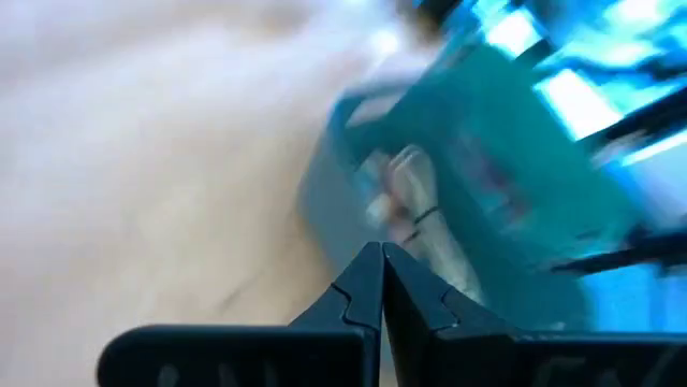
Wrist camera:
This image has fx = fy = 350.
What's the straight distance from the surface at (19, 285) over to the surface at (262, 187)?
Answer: approximately 18.4 centimeters
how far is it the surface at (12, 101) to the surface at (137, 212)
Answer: approximately 12.3 centimeters
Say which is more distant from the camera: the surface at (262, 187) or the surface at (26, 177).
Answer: the surface at (262, 187)
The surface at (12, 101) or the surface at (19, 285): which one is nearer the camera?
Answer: the surface at (19, 285)
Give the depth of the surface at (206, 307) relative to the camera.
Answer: approximately 27.1 centimeters
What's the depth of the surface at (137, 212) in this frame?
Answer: approximately 27.4 centimeters
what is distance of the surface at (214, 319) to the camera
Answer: approximately 27.1 centimeters
